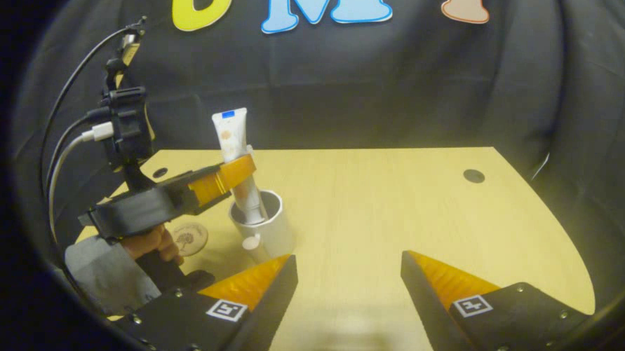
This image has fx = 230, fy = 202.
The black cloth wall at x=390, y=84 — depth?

48.2cm.

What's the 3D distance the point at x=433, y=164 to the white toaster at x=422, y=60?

I can't see the white toaster here.

